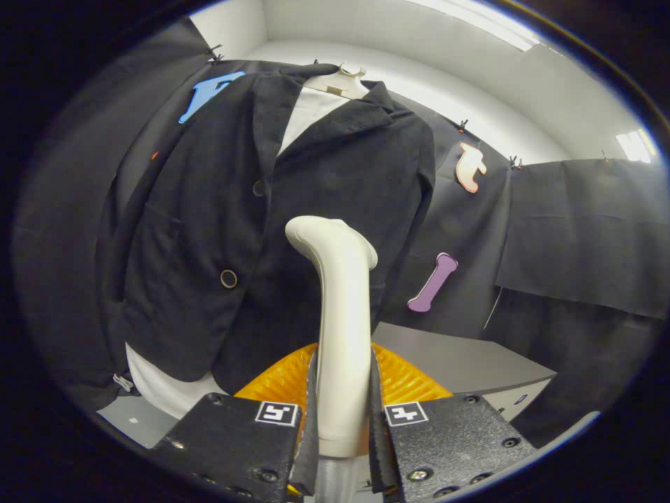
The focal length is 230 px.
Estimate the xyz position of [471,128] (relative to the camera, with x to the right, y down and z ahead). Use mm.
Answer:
(723, -771, 864)

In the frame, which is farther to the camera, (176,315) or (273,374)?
(176,315)

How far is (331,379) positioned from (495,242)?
1122 millimetres

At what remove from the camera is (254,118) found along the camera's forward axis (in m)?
0.248

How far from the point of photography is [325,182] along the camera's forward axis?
0.872 feet

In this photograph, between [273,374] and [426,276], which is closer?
[273,374]

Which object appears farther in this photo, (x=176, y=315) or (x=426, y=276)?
(x=426, y=276)

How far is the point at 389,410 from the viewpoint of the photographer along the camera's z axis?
59 mm

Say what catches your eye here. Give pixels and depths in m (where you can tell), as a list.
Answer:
- grey desk (453, 356)
- button (229, 279): 0.235 m
- white shirt (306, 114): 0.274 m
- hanger (341, 82)

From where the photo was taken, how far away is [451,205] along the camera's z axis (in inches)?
33.60

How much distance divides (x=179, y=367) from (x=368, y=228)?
12.69 inches

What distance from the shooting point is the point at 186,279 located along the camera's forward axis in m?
0.226

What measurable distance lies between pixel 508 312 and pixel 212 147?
1220mm

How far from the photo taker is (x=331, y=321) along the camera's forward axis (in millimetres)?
121

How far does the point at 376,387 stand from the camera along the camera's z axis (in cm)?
8.3

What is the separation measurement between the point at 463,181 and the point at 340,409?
104.9 centimetres

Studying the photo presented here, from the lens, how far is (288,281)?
25.6cm

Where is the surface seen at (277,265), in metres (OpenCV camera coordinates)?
(-0.066, 0.019, 0.252)
